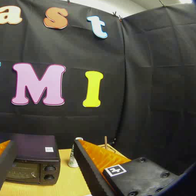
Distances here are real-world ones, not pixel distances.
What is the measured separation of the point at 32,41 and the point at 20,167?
0.878 m

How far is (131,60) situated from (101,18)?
58.7cm

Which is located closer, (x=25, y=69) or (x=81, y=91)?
(x=25, y=69)

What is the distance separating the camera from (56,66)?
829 millimetres

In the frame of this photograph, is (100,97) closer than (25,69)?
No

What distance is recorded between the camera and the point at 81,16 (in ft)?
3.159

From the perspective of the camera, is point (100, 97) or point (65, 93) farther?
point (100, 97)

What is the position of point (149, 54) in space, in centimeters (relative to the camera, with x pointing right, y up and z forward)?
(57.5, 46.4, 115.0)

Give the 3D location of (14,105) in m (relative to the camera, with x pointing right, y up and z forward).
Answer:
(-0.520, -0.068, 0.674)

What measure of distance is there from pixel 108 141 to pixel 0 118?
0.979 m

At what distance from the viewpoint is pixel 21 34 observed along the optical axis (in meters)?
0.659

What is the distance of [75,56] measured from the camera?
3.025 feet

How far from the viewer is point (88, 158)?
0.351 feet

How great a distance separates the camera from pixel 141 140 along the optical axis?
3.650 ft

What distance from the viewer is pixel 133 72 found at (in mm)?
1221

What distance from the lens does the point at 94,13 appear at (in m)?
1.061

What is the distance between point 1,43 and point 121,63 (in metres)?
1.080
